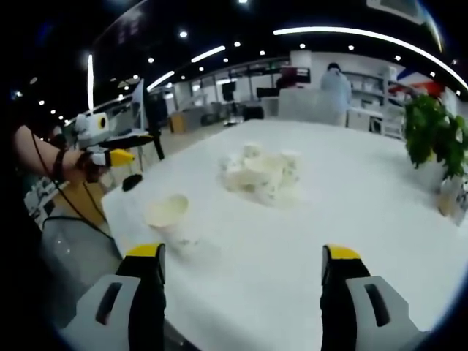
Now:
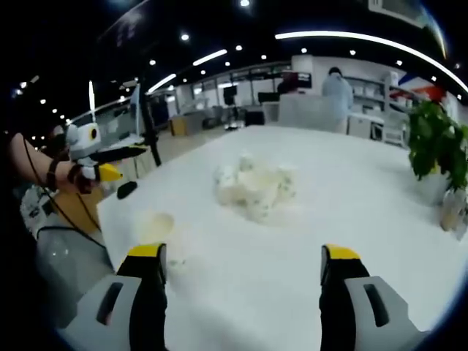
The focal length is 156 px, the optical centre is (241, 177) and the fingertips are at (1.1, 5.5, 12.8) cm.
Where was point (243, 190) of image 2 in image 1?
[249, 174]
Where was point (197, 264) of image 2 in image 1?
[206, 245]
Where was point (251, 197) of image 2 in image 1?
[258, 179]
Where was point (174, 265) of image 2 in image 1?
[186, 244]
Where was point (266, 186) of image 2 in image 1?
[271, 170]
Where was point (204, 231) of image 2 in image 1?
[213, 214]
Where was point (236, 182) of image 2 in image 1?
[242, 168]
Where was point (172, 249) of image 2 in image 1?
[184, 229]
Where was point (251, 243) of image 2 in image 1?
[259, 223]
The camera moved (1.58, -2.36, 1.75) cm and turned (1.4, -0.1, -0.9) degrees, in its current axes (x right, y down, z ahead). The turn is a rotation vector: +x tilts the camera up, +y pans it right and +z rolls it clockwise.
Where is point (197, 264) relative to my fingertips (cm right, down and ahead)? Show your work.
Same point in image 1: (206, 245)
Lens distortion: too large to triangulate
Estimated depth ≈ 22.6 cm
Right of the camera ≈ -7.4 cm
Down from the camera ≈ 14.6 cm
From the fingertips = (right, down, depth) − fingertips = (-7.4, 14.6, 22.6) − (1.1, 5.5, 12.8) = (-8.5, 9.1, 9.8) cm
Between the fingers? no
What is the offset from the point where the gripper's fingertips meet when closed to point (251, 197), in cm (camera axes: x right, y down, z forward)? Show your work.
Same point in image 1: (258, 179)
Lens distortion: small
Corrected for the turn = (258, 179) rotated by (-1.4, 0.1, 0.9) degrees = (258, 183)
Disparity in y = 183 − 197 = -14 px
Pixels from centre = 183 − 177 = 6 px
Depth = (focal length × move down − pixels from centre × move ahead) ÷ disparity = (156 × (-2.36) − 6 × 1.75) ÷ (-14) = (-368.16 − 10.5) ÷ (-14) = -378.66 ÷ (-14) = 27.0 cm
Right of the camera ≈ 1.6 cm
Down from the camera ≈ 3.3 cm
From the fingertips = (right, down, depth) − fingertips = (1.6, 3.3, 27.0) − (1.1, 5.5, 12.8) = (0.5, -2.2, 14.2) cm
Between the fingers? no
